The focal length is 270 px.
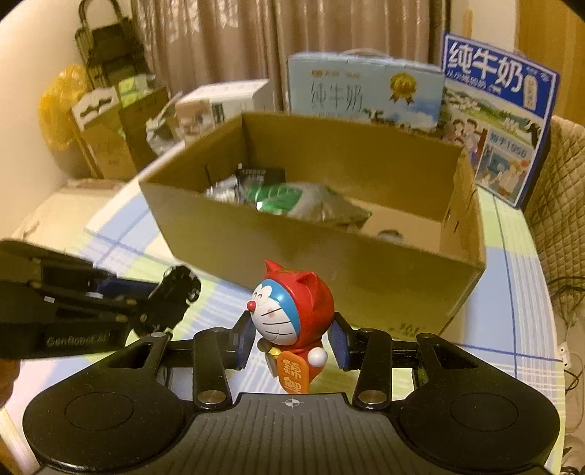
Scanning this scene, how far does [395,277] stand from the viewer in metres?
0.19

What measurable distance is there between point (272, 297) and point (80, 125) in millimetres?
1512

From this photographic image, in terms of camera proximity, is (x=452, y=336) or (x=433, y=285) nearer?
(x=433, y=285)

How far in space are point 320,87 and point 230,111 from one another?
18.5 cm

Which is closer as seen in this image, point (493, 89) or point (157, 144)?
point (493, 89)

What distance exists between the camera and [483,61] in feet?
0.94

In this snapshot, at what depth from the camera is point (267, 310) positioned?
118 mm

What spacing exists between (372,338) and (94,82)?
188.1 cm

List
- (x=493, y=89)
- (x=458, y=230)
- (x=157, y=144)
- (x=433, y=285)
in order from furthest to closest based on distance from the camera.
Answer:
(x=157, y=144), (x=493, y=89), (x=458, y=230), (x=433, y=285)

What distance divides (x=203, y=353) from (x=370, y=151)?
13.39 inches

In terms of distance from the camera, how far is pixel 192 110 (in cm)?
48.7

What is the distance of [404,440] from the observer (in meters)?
0.04

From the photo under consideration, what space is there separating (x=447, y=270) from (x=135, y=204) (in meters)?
0.51

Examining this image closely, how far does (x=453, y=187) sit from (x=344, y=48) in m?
1.18

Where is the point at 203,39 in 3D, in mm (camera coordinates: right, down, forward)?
(-507, -1230, 1163)

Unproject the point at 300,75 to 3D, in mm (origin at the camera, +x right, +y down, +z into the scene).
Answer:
(15, -308, 404)

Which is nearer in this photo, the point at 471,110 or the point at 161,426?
the point at 161,426

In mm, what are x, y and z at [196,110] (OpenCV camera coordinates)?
(-196, -294, 487)

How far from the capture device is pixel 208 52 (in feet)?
4.02

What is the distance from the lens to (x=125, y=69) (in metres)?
1.26

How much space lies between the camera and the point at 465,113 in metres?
0.38

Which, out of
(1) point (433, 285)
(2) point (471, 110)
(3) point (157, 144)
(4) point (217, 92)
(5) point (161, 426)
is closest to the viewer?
(5) point (161, 426)

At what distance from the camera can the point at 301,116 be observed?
34.8 centimetres
